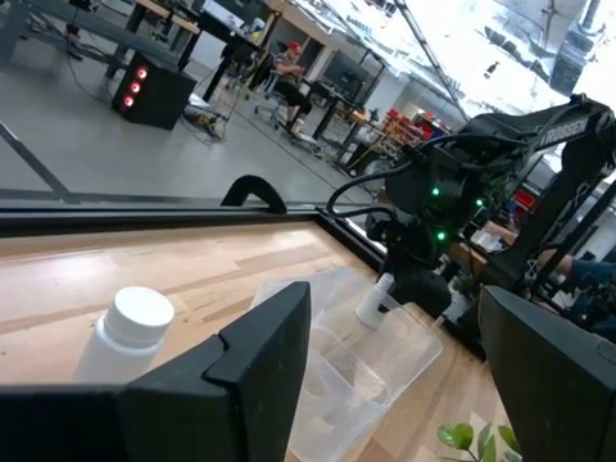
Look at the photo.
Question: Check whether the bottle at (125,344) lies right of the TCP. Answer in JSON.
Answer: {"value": false}

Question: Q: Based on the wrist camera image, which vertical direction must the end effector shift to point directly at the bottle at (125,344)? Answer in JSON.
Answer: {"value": "down"}

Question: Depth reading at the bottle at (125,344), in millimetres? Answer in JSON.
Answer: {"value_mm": 244}

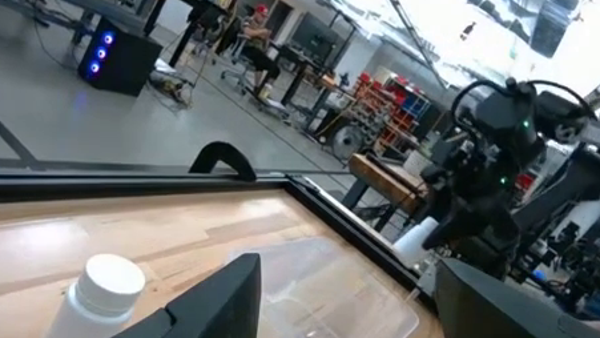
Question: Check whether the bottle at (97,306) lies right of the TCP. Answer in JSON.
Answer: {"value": false}

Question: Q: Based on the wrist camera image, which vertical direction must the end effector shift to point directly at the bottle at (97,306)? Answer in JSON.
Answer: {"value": "down"}

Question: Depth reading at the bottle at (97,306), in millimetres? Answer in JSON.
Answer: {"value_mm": 249}

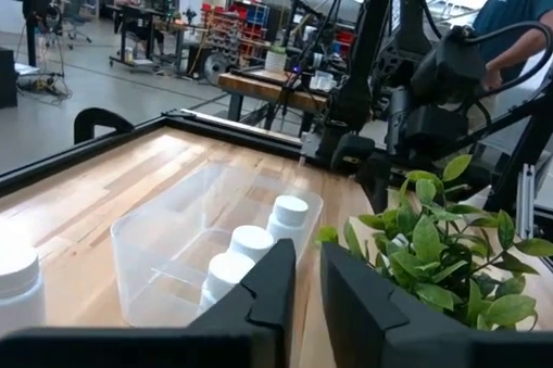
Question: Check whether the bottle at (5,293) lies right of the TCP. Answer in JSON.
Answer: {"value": false}

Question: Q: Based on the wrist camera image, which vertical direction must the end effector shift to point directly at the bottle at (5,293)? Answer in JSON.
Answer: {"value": "down"}

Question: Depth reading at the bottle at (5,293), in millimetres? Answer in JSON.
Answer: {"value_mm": 214}

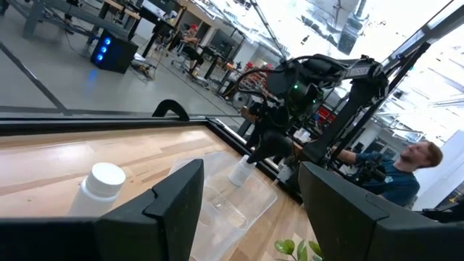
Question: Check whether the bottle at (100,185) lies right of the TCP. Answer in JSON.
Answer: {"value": false}

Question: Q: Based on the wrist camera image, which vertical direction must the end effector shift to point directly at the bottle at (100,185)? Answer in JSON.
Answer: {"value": "down"}

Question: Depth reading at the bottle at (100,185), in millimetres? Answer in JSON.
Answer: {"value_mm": 241}

